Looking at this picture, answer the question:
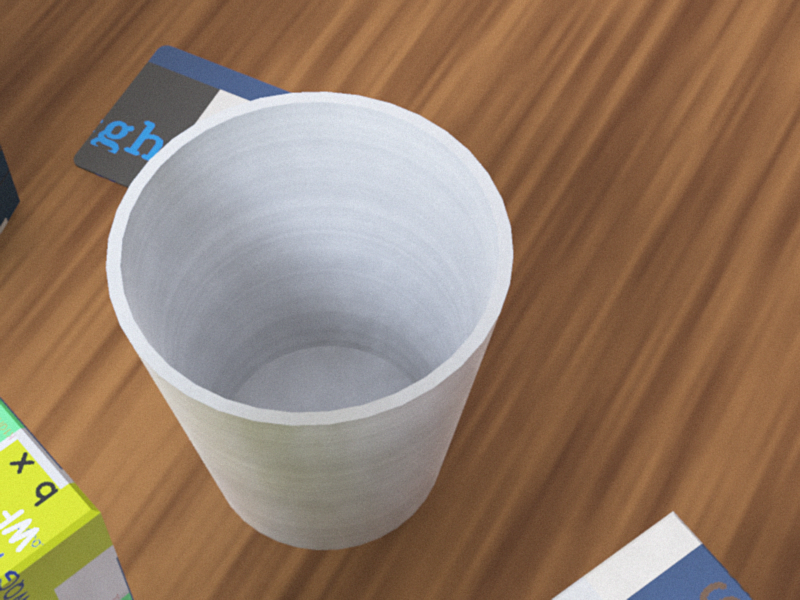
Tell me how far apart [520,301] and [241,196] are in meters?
0.100

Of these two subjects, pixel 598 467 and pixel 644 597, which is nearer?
pixel 644 597

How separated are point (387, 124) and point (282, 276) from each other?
6.1 cm

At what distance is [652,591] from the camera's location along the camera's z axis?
12.95 inches

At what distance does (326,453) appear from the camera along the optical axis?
1.083 ft

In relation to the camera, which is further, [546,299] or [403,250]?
[546,299]

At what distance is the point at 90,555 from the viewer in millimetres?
202

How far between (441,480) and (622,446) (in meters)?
0.050

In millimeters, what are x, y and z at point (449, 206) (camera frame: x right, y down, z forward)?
(12, -22, 364)

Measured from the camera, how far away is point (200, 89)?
1.581 ft

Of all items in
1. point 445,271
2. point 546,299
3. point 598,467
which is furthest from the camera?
point 546,299

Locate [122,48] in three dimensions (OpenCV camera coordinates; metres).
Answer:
(-0.089, -0.080, 0.493)

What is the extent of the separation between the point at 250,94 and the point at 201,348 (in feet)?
0.383

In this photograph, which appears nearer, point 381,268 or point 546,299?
point 381,268

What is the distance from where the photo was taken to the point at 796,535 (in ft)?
1.312

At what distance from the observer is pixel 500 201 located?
13.57 inches

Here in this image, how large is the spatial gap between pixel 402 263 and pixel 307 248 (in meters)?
0.025

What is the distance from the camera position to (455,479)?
0.409m

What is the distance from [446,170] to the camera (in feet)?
1.175

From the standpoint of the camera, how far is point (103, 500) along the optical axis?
40.6cm

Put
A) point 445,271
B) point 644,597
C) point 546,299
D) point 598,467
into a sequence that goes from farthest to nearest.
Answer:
point 546,299 > point 598,467 > point 445,271 > point 644,597

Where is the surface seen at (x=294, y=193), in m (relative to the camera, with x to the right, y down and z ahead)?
(-0.026, -0.026, 0.382)

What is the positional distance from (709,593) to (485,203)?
9.8 centimetres
